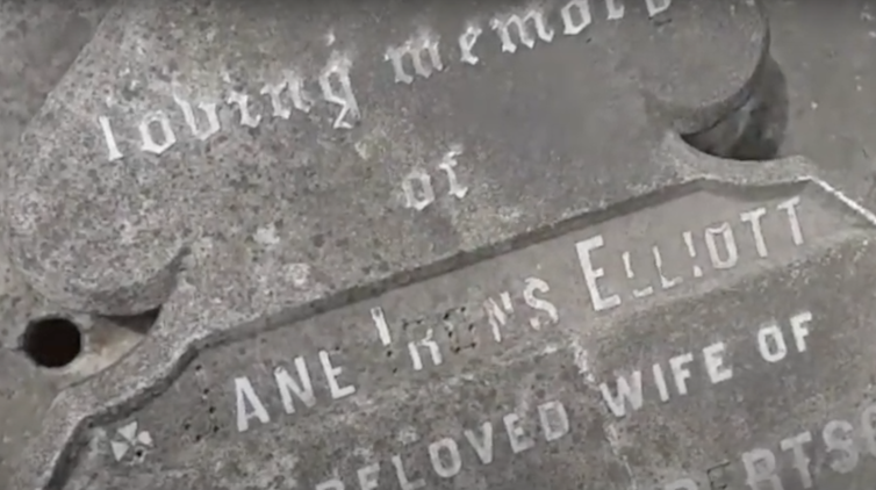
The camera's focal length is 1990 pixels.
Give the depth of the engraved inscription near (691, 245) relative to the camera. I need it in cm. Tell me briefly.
It's 143cm away.

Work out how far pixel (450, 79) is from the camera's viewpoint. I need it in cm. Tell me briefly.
Roughly 142cm.

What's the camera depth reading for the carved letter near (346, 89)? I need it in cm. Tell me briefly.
Roughly 142cm.

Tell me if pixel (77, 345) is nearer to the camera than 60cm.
no

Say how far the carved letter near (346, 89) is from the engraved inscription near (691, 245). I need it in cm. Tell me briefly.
My estimate is 27cm.

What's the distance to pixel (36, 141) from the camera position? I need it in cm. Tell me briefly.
It's 141cm away.

